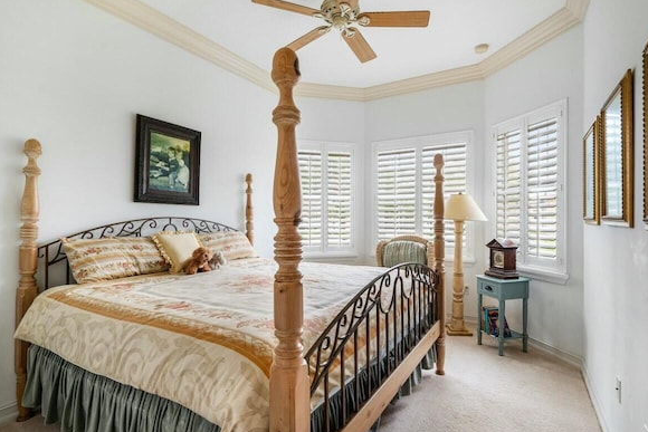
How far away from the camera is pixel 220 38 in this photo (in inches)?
133

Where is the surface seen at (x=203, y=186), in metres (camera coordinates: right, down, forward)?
(-1.23, -0.30, 3.52)

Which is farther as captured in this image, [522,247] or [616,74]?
[522,247]

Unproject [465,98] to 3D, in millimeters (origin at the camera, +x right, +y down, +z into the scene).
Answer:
(1704, -1411, 3974)

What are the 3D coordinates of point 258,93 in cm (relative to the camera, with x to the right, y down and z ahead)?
(-79, -150, 413)

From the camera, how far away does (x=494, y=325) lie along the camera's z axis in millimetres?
3174

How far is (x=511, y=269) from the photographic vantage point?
312 cm

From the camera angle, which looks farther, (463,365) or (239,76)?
(239,76)

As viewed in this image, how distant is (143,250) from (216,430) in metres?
1.79

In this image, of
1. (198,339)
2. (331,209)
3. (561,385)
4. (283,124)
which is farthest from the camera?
(331,209)

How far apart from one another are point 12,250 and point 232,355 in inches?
77.9

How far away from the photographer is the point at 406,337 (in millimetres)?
2114

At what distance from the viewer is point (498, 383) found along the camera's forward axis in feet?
8.15

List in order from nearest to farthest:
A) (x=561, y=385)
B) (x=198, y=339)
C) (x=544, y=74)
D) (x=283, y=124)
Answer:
(x=283, y=124), (x=198, y=339), (x=561, y=385), (x=544, y=74)

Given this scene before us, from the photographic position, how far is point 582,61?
2715 millimetres

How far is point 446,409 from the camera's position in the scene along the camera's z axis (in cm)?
217

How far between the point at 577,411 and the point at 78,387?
2945 mm

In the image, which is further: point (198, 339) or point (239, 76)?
point (239, 76)

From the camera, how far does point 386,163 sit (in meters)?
4.52

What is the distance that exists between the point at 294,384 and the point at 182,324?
61cm

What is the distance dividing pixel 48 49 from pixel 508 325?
456 centimetres

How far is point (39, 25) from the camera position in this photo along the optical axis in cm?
235

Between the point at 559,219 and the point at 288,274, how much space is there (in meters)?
2.90
